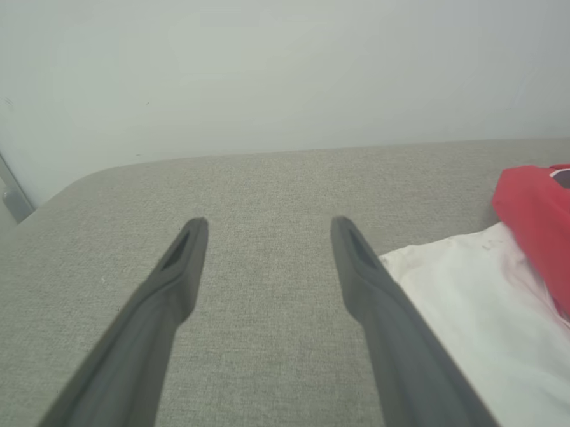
Is pixel x=99, y=105 out past 10 inches from the camera? Answer yes or no.
Answer: yes
How far from the camera would you say pixel x=237, y=2 is?
Answer: 19.8 inches
the depth at pixel x=299, y=389?
Answer: 7.0 inches
